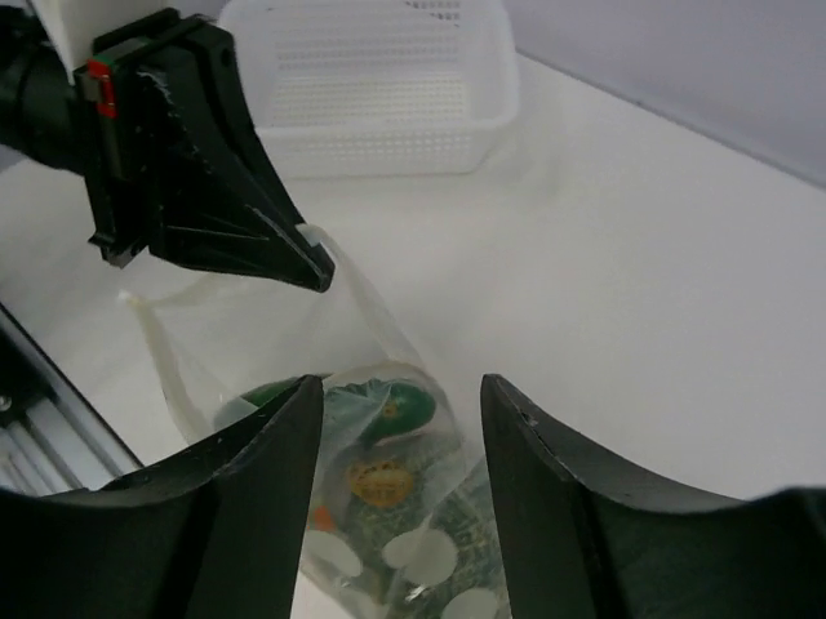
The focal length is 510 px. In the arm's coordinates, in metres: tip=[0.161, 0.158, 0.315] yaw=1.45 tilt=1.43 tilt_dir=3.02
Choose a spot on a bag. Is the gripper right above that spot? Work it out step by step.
Bag: at (211, 338)
Where the gripper would land: (410, 537)
Error right in the picture ~ -0.200 m
Error up in the picture ~ 0.185 m
Picture right, in the arm's axes = (cos(yaw), sin(yaw)) = (cos(1.45), sin(1.45)) = (0.121, 0.993)
Picture up, in the arm's axes = (-sin(yaw), cos(yaw)) = (-0.993, 0.121)
Move = error right * picture right + error up * picture up = -0.200 * (0.121, 0.993) + 0.185 * (-0.993, 0.121) = (-0.208, -0.176) m
Target = tip + move = (0.161, 0.158) + (-0.208, -0.176) = (-0.047, -0.018) m
Length of the move = sqrt((-0.208)**2 + (-0.176)**2) = 0.272 m
Lined up (within 0.02 m)? 0.272 >= 0.02, so no
